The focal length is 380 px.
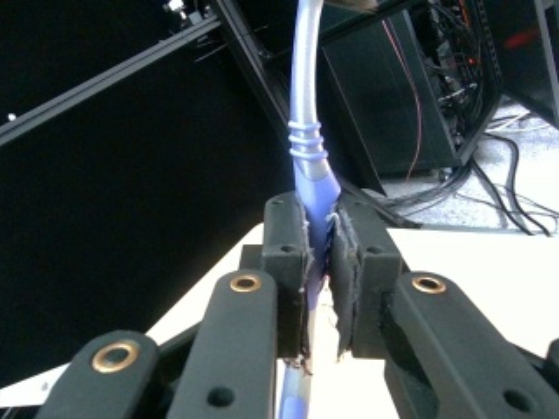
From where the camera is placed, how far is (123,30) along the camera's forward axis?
3.702 ft

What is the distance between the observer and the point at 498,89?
68.95 inches

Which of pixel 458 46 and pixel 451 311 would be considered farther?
pixel 458 46

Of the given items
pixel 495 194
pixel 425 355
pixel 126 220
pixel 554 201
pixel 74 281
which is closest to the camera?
pixel 425 355

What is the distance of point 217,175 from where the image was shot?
4.381 feet

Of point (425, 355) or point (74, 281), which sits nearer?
point (425, 355)

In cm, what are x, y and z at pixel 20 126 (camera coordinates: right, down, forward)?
(-65.8, -21.0, 95.1)

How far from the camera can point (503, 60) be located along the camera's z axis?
5.387ft

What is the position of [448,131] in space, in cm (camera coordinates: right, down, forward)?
(67.3, -31.0, 151.7)

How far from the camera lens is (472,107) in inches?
66.14

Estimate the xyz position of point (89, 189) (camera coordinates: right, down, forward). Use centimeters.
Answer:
(-53.3, -5.6, 106.1)

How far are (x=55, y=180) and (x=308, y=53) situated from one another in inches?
43.16

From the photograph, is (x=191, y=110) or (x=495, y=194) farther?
(x=495, y=194)

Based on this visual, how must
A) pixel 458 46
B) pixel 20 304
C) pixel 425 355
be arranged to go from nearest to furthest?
1. pixel 425 355
2. pixel 20 304
3. pixel 458 46

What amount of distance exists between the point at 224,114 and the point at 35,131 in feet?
1.938

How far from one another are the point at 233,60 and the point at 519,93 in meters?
1.217

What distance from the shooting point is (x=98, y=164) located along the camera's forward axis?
1.076 meters

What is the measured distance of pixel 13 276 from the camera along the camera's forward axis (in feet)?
3.113

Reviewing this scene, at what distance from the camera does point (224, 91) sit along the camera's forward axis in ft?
4.425

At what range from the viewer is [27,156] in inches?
38.02

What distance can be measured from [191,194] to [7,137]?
0.524 metres

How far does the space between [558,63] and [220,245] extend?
169.1cm

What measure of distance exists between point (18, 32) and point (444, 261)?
113.5 cm
